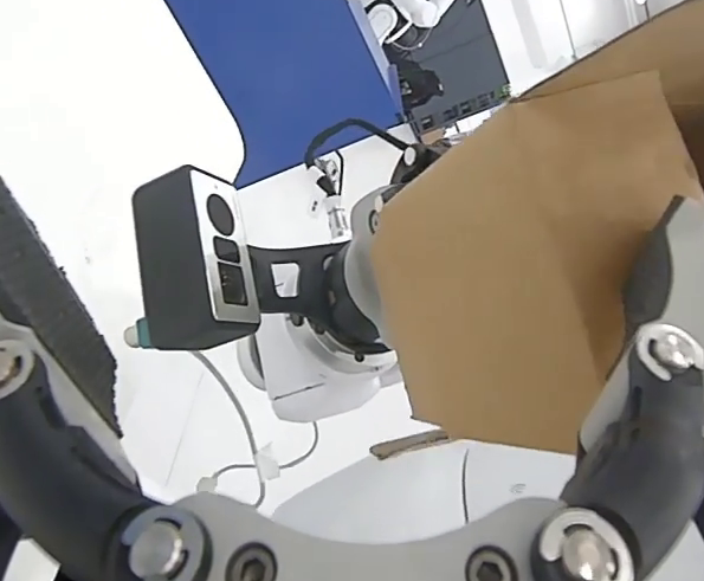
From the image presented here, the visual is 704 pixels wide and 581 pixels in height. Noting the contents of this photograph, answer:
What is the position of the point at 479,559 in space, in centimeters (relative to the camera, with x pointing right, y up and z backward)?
(1.4, -2.9, -6.7)

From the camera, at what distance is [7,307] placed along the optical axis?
0.083 m

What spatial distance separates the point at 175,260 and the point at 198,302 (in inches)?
0.77

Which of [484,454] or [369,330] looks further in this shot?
[484,454]

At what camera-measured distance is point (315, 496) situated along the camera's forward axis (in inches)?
21.39

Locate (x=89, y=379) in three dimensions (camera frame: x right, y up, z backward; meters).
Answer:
(-0.040, -0.013, -0.091)

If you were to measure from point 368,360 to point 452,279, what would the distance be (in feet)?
0.546

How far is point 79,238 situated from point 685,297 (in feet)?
1.382

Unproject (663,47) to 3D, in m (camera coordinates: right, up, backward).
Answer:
(0.066, 0.050, -0.109)

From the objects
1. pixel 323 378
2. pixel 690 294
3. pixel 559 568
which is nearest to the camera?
pixel 559 568

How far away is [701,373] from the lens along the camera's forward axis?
8.6cm

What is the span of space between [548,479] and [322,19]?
3.427 ft

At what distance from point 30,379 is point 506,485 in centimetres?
41.8

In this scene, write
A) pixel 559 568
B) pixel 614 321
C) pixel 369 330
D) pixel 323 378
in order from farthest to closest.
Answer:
pixel 323 378 > pixel 369 330 > pixel 614 321 > pixel 559 568

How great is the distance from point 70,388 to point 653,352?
86mm

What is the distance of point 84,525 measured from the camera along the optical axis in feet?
0.230

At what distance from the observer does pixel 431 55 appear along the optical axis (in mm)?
5014

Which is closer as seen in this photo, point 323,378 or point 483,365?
point 483,365

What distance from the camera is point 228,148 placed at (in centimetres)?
69.3

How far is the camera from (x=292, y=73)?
1242 millimetres

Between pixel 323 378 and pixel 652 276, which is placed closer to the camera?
pixel 652 276

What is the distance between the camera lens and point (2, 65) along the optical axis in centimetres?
39.1

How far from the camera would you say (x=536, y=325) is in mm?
135
